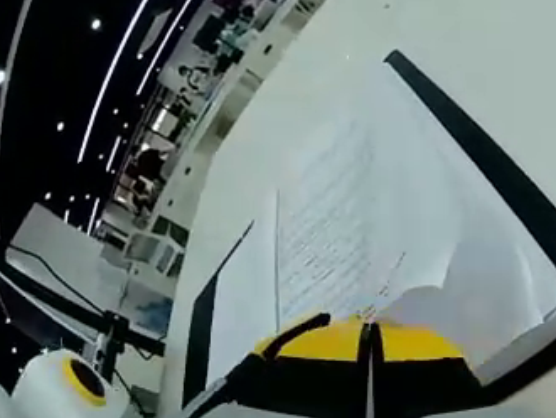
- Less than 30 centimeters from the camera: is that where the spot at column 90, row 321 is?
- No.
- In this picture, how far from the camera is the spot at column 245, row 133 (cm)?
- 87.7 centimeters.
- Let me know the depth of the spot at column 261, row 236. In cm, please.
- 39.3 centimeters.
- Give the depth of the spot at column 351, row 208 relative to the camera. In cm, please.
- 24.6 centimeters.
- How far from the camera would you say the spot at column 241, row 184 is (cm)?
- 64.0 centimeters.
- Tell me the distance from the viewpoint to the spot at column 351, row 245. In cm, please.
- 22.7 centimeters.
